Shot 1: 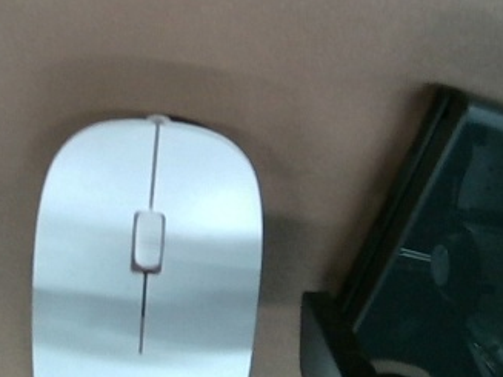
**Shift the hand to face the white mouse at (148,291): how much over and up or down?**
Right 0.5cm, up 1.9cm

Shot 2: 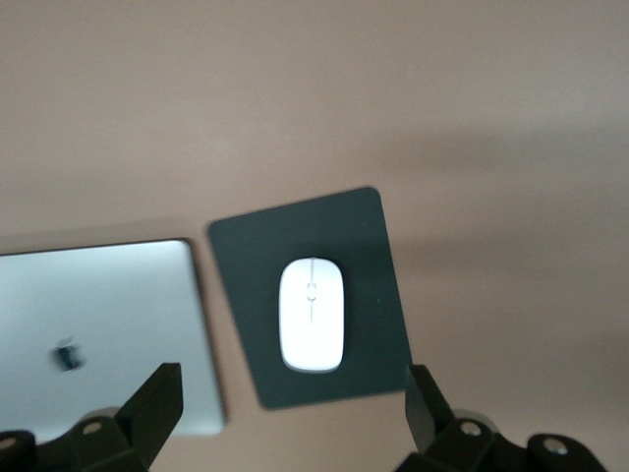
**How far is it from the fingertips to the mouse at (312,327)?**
Roughly 18.3cm

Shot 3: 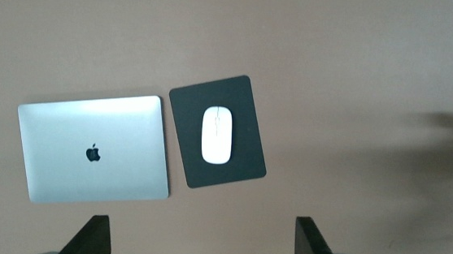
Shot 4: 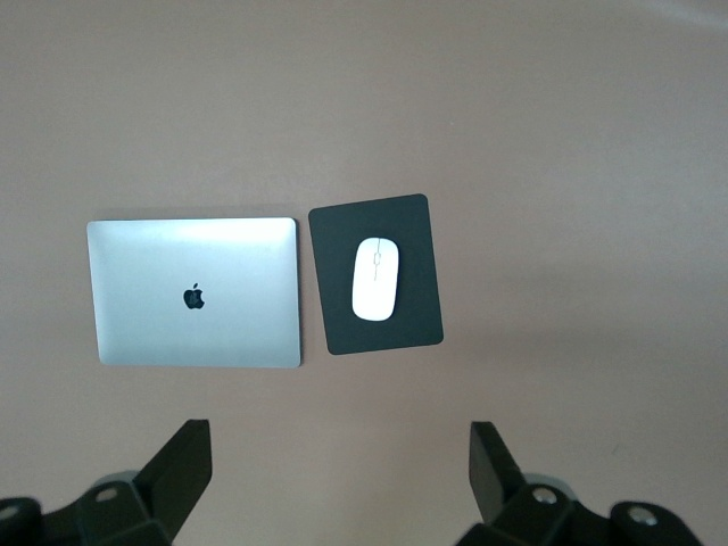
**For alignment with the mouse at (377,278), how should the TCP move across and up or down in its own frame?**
Right 2.2cm, up 2.4cm

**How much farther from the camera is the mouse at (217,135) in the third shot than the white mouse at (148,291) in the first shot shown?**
47.1cm

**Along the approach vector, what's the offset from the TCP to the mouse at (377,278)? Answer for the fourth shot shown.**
Roughly 42.9cm

